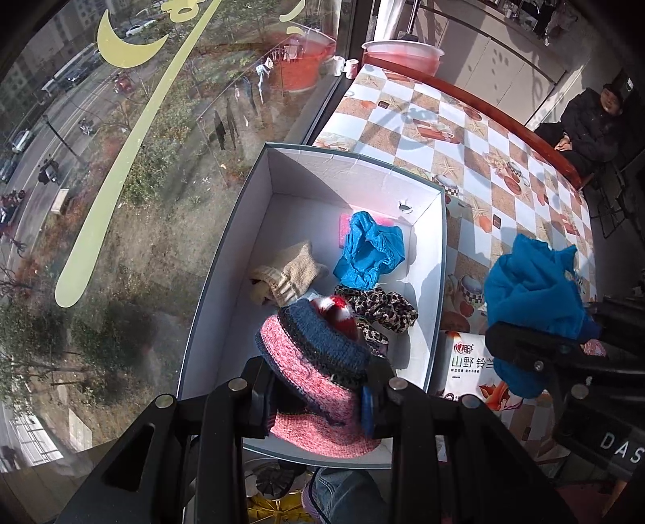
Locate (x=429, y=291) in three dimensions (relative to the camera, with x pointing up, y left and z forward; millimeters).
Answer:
(-16, -111, 225)

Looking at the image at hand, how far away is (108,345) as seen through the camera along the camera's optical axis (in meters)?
0.829

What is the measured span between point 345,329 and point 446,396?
0.199m

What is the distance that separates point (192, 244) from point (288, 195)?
839 millimetres

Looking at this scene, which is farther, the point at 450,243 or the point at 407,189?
the point at 450,243

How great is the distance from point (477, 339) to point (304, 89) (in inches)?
52.03

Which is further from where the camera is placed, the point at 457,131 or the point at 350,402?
the point at 457,131

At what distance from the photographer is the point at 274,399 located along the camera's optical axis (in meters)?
0.079

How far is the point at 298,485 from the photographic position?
0.524 meters

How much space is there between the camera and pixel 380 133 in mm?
369

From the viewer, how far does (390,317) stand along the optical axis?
22.3cm

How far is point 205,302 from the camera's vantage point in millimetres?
190

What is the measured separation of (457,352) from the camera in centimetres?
21.8

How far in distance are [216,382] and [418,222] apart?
1.039 ft

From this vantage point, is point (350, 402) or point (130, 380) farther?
point (130, 380)

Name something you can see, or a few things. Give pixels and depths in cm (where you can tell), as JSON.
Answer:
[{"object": "pink basin", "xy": [403, 55]}, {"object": "blue elasticated cover", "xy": [371, 251], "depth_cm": 26.0}, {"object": "person", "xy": [593, 125]}, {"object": "tissue pack", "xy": [467, 362], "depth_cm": 21.4}, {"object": "checkered tablecloth", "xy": [476, 133], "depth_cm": 39.5}, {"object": "leopard-print fabric", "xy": [383, 308], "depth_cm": 22.6}]

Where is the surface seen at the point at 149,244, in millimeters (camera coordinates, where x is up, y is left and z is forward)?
(149, 796, 982)

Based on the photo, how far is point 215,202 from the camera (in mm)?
1049
